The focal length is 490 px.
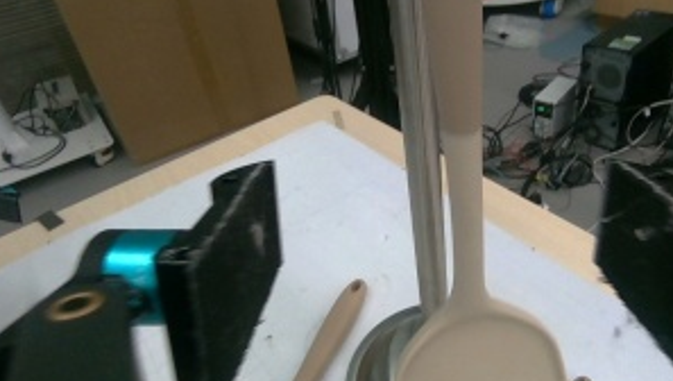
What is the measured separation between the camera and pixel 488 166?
64.26 inches

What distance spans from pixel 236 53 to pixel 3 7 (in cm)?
107.0

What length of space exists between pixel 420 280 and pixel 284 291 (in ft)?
0.694

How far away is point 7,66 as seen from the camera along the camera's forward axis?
7.629 feet

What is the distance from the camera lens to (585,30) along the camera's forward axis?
2383 millimetres

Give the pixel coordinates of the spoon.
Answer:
(479, 368)

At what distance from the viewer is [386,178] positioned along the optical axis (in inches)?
23.81

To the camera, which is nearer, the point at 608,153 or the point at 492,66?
the point at 608,153

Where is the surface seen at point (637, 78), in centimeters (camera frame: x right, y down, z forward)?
(93.4, -34.7, 142.3)

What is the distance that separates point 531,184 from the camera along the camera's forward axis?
151.2cm

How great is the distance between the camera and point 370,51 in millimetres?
1496

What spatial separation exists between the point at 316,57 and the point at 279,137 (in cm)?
183.5

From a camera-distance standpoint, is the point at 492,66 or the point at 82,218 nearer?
the point at 82,218

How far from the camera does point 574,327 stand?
392mm

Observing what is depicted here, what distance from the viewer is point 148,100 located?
193.7cm

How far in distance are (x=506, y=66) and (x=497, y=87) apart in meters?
0.208

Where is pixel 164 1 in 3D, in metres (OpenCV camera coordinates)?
(-0.605, -0.673, 1.791)

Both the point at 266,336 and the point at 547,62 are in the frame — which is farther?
the point at 547,62
